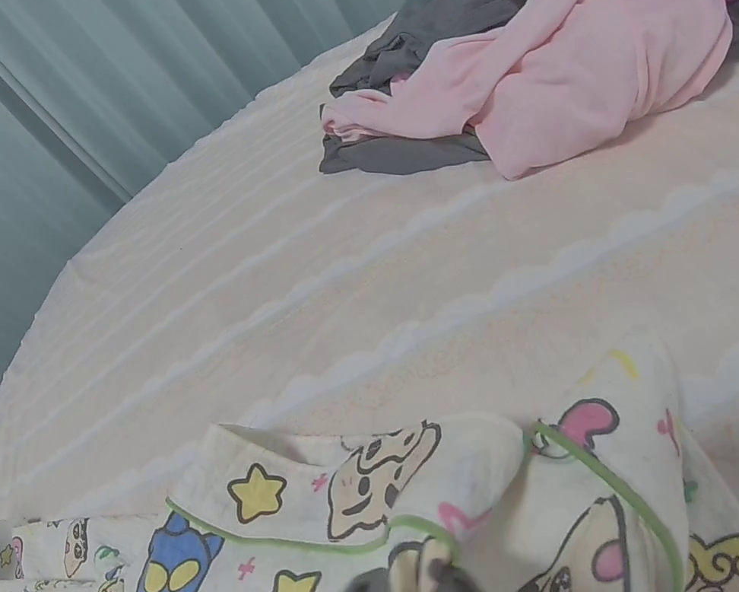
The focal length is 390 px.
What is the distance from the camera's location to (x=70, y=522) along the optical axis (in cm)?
20.8

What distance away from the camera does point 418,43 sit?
0.29 m

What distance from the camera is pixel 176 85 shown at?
1243 millimetres

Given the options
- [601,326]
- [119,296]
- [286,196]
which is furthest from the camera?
[119,296]

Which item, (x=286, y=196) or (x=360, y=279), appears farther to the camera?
(x=286, y=196)

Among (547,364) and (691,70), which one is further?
(691,70)

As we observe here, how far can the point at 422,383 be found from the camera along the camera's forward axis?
0.15m

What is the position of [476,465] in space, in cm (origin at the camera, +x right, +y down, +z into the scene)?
(2.8, 4.4, 9.4)

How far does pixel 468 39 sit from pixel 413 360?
21.7 cm

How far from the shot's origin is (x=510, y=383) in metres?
0.13

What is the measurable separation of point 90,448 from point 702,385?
0.40 meters

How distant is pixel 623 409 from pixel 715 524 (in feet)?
0.16

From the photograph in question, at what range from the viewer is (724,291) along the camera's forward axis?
0.366 feet

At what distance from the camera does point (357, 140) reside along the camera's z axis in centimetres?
32.5

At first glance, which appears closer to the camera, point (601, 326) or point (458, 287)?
point (601, 326)

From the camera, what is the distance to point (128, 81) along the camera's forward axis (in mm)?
1194

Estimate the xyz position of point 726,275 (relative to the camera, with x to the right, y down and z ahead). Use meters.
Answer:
(0.132, -0.013, 0.115)

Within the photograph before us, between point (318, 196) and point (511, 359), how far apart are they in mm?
236

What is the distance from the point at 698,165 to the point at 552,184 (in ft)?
0.25

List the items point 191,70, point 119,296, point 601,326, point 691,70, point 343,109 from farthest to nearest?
point 191,70, point 119,296, point 343,109, point 691,70, point 601,326

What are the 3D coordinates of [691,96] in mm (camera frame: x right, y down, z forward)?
(185, -128, 181)

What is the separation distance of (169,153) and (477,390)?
1.57 meters

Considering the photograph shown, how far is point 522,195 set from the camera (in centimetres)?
20.0
